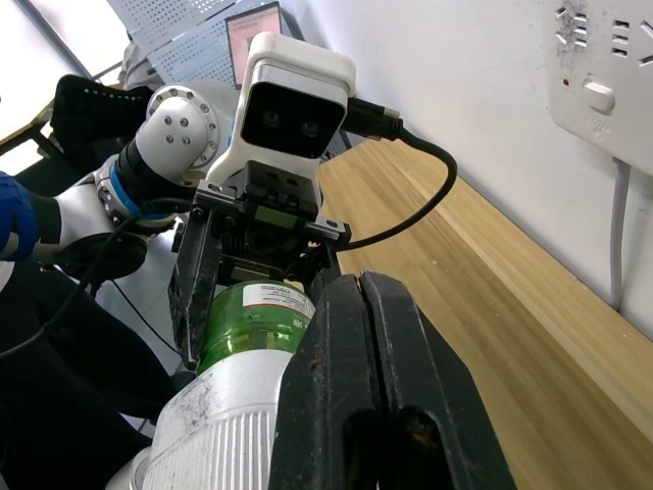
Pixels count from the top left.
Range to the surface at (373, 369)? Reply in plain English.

Maybe 6.5 cm.

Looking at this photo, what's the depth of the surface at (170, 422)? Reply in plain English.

Its depth is about 10.3 cm.

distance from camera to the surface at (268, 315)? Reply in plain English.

13.5 cm, roughly.

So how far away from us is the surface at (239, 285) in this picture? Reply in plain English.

I'd say 15.2 cm.

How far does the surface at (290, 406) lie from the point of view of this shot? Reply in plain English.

Approximately 6.2 cm.

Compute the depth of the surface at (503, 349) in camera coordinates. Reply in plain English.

Close to 32.3 cm.

